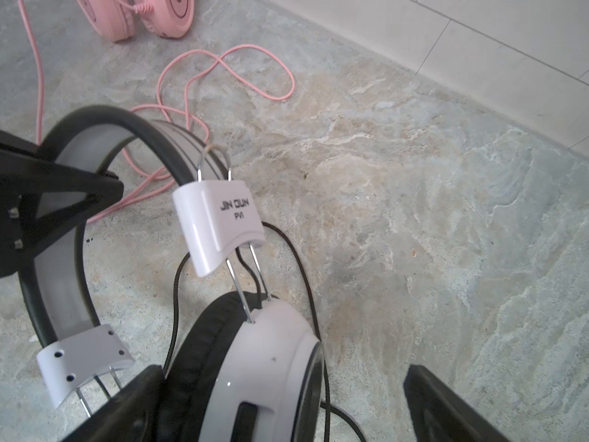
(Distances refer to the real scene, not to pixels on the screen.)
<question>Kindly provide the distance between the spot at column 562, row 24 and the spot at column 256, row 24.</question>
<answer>The distance is about 17.7in.</answer>
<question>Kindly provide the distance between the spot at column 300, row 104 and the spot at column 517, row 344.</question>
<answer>The distance is about 16.8in.</answer>
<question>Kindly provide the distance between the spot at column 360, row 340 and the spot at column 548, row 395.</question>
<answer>The distance is about 9.5in.</answer>
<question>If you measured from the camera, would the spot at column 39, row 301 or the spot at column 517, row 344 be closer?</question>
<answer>The spot at column 39, row 301, I think.</answer>
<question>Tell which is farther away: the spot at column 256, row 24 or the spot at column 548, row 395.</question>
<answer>The spot at column 256, row 24 is farther.</answer>
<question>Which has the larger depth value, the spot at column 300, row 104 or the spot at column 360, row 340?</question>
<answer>The more distant is the spot at column 300, row 104.</answer>
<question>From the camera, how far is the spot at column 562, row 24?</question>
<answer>I'd say 15.2in.</answer>
